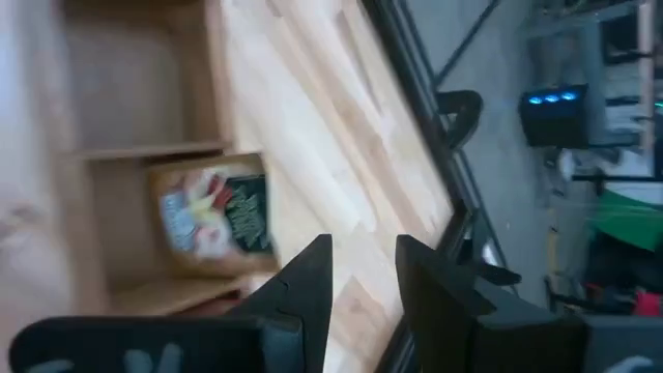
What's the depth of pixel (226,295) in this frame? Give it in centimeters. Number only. 17.3
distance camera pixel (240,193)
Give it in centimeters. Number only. 16.6
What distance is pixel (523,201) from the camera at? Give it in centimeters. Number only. 324.7
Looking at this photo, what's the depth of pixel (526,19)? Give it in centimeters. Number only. 304.0
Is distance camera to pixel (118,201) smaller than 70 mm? Nope
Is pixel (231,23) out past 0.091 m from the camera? Yep
